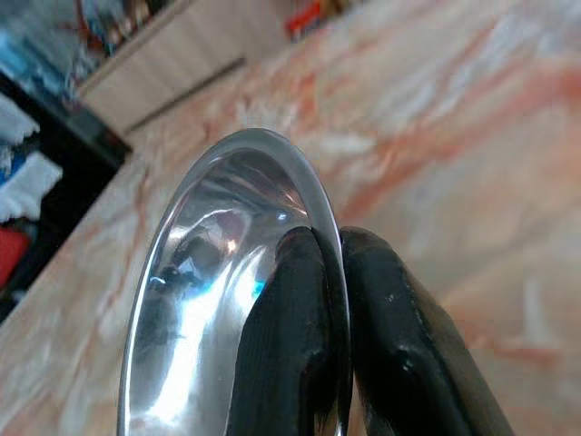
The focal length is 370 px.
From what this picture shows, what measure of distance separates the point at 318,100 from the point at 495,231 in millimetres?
292

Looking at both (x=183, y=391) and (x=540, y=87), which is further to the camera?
(x=540, y=87)

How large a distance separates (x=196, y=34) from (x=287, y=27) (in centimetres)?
28.0

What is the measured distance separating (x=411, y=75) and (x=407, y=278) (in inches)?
12.93

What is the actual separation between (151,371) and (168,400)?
1.8cm

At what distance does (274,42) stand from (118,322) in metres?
0.828

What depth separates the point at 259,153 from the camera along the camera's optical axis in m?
0.137

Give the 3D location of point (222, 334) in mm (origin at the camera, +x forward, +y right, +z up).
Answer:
(189, -35, -64)

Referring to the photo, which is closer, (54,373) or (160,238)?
(160,238)

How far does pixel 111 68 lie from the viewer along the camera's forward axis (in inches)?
40.01

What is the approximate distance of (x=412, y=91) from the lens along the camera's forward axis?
0.330 metres

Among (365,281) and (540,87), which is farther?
(540,87)

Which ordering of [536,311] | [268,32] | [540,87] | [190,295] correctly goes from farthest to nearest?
[268,32] > [540,87] > [190,295] > [536,311]

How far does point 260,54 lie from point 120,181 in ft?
1.509

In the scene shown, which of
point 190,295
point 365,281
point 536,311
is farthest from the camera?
point 190,295

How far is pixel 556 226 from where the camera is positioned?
177mm

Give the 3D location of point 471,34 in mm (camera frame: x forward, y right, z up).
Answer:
(335, 170, 163)

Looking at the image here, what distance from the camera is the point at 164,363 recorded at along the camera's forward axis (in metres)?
0.193

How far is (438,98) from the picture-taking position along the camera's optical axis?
11.82 inches

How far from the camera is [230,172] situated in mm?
168

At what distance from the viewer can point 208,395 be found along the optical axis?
0.181 meters

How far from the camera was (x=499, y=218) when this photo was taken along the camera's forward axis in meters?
0.198

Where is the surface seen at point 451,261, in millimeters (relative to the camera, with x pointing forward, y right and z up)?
(198, 89, -27)
